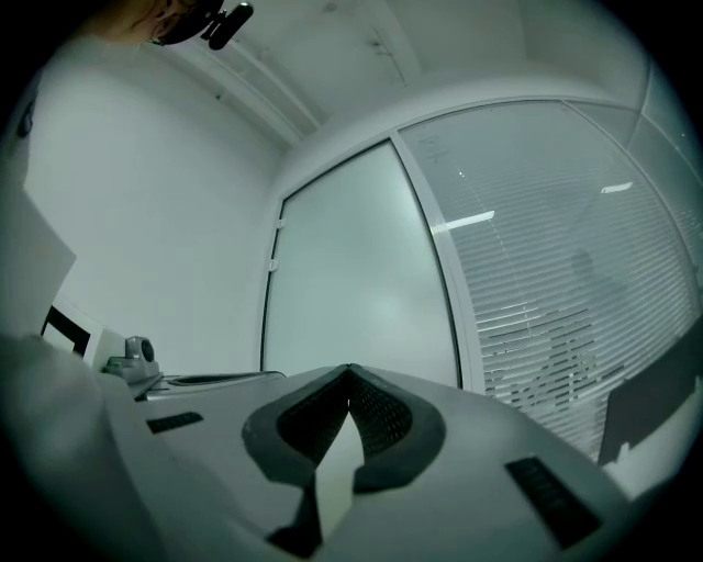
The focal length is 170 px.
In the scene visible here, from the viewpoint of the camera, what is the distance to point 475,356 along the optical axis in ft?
1.110

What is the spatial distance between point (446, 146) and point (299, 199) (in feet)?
3.086

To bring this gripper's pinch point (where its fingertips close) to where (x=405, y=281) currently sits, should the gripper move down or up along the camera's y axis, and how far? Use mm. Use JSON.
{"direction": "up", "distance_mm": 54}

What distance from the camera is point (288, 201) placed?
3.733 feet

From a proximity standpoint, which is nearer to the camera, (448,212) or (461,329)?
(461,329)

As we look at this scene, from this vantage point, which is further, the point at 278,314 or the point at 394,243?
the point at 278,314

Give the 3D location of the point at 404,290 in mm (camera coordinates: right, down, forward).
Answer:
(173, 27, 520)

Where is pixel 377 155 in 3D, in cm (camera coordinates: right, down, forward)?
(14.5, -71.5, 79.1)

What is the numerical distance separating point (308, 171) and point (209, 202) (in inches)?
29.61

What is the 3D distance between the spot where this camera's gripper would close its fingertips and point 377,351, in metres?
0.445

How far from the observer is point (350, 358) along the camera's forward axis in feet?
1.779

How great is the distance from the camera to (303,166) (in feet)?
3.844

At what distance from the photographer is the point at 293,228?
38.11 inches

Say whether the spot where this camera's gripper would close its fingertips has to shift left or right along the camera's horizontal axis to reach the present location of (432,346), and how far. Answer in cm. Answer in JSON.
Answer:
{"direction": "right", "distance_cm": 23.9}

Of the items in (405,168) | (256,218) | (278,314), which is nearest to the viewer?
(405,168)

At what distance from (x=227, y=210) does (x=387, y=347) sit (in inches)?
53.88

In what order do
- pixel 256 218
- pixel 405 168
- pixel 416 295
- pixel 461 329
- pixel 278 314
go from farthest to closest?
pixel 256 218 > pixel 278 314 > pixel 405 168 > pixel 416 295 > pixel 461 329

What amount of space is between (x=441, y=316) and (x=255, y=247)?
123.6cm

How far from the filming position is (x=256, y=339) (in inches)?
31.80

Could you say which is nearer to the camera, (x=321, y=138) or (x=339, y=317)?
(x=339, y=317)

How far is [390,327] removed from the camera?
1.668ft

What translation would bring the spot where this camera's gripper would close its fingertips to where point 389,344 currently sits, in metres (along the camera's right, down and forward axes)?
(0.126, 0.143, 0.388)

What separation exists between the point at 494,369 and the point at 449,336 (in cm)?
15.3

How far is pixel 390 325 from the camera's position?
1.674 ft

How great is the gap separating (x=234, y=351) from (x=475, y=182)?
1.474 m

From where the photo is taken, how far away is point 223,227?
0.959 m

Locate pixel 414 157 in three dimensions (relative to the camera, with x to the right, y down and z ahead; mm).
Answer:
(294, -581, 634)
